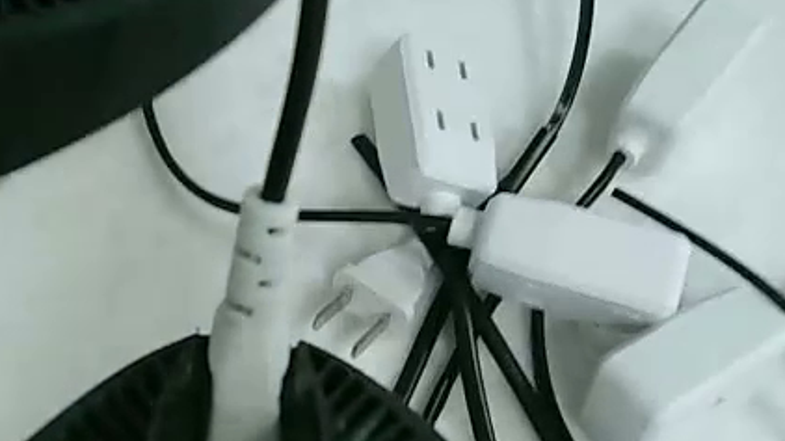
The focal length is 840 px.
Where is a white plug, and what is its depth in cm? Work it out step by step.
Pixel: (434, 140)
Edge pixels: (376, 136), (483, 111)
Apparent size = √((483 − 376)² + (136 − 111)²) = 110 px
Actual size ≈ 3.1 cm
Distance = focal length × actual size / apparent size = 840 × 3.1 / 110 = 23.7 cm
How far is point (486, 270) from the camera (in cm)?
21.6
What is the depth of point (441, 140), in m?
0.229
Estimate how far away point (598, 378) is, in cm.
20.2
